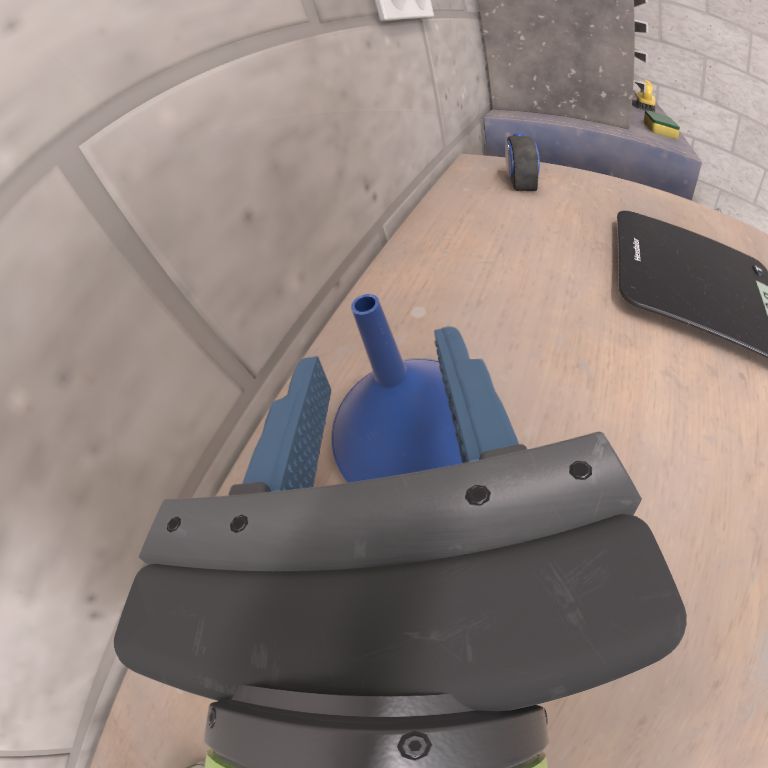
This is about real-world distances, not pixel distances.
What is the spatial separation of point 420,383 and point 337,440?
0.264ft

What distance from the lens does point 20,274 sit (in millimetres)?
93

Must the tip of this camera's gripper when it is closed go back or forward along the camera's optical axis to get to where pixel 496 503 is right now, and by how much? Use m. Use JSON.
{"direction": "back", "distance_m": 0.096}

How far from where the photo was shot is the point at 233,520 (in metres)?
0.068

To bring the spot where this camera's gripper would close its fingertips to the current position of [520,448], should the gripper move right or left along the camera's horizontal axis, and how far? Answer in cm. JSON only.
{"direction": "right", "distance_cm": 3.5}

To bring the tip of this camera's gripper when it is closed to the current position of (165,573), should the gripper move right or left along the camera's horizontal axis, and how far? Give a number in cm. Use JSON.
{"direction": "left", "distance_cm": 4.6}

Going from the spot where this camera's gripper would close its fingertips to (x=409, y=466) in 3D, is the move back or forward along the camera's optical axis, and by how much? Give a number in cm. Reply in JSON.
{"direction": "forward", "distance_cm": 4.2}

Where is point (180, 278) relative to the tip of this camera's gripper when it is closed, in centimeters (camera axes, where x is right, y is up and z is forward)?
(-12.3, 5.5, 2.8)

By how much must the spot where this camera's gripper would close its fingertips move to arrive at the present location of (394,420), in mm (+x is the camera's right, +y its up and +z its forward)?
(7, -30, 32)

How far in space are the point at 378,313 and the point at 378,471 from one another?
103 mm

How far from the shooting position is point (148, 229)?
0.151m

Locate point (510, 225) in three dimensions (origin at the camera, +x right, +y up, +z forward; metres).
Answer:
(0.143, 0.179, 0.347)

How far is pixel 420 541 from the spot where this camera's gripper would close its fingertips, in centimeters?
10.6

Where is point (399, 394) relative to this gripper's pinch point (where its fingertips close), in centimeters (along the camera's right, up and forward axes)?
(1.0, -1.6, 2.7)

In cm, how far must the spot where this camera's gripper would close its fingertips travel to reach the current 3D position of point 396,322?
15.4

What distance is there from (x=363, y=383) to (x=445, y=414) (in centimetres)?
5.2

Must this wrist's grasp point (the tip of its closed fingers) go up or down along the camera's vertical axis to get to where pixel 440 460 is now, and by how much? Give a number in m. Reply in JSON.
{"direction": "down", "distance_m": 0.055}

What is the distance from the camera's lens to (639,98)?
0.501m

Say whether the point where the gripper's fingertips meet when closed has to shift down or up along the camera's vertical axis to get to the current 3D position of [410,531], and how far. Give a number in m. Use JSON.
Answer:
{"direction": "down", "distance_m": 0.036}

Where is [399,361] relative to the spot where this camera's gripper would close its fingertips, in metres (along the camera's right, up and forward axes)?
(0.009, 0.001, 0.016)
